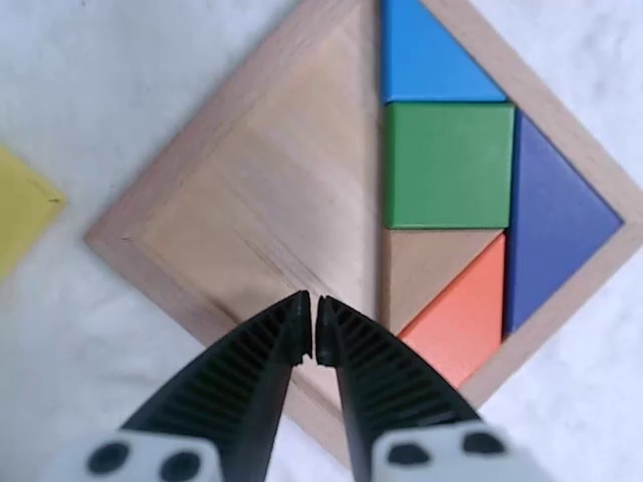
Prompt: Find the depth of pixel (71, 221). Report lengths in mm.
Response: Approximately 131 mm

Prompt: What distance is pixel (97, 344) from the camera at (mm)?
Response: Approximately 136 mm

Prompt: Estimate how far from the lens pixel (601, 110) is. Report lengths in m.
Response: Approximately 0.139 m

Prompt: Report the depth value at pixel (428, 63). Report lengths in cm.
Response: Approximately 12.5 cm

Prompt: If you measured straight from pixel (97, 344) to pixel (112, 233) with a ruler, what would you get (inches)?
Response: Approximately 1.4 in

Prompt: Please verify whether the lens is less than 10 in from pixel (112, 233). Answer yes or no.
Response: Yes

